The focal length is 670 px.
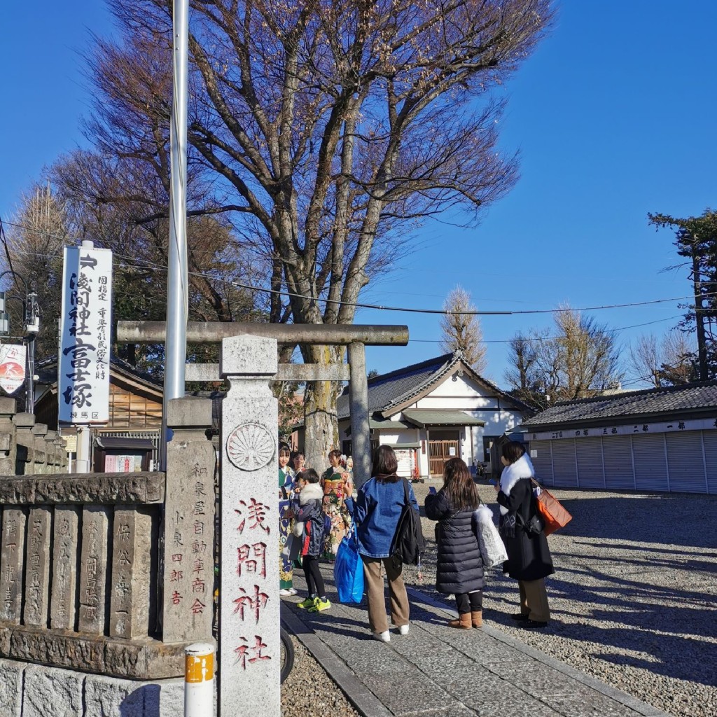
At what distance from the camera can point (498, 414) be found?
3769cm

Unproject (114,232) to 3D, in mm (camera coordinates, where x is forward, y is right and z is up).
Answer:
(22234, -8056, 4149)

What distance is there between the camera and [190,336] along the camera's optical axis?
9602mm

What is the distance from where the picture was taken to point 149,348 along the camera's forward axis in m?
31.7

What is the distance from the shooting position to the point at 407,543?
245 inches

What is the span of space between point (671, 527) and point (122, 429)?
53.3 ft

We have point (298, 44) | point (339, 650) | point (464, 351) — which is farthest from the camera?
point (464, 351)

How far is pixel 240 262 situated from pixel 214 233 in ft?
4.25

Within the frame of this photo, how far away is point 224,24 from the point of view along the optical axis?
1360 centimetres

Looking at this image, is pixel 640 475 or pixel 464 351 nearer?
pixel 640 475

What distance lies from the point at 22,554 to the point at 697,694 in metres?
4.80

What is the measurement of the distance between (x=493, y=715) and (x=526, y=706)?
0.93 feet

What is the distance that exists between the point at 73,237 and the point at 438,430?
19.8m

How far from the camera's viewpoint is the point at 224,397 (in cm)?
446

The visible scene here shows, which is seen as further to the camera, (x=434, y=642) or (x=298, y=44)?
(x=298, y=44)

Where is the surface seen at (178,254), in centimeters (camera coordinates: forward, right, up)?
(776, -207, 120)

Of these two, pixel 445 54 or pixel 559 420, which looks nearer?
pixel 445 54

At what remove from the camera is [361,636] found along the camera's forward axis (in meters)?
6.38

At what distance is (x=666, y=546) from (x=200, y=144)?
40.6ft

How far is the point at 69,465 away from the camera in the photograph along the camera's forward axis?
58.0 feet

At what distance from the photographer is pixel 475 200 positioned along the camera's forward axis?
14.4 metres

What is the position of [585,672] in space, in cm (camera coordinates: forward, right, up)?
(521, 175, -243)

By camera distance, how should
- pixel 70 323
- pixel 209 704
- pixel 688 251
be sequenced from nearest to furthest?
pixel 209 704
pixel 70 323
pixel 688 251
